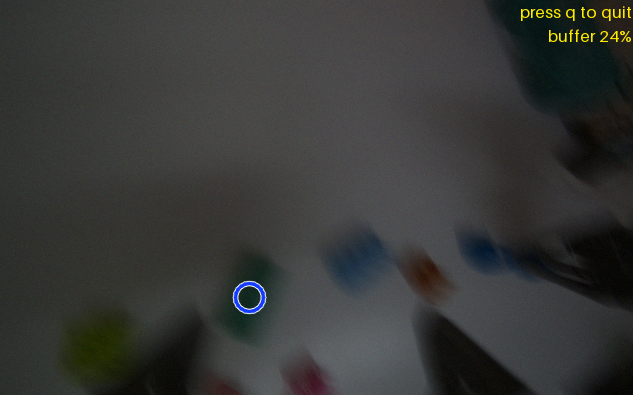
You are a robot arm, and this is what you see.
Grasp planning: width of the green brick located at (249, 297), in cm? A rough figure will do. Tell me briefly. roughly 3 cm
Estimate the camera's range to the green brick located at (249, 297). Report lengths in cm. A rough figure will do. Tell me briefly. The green brick located at (249, 297) sits about 19 cm away.
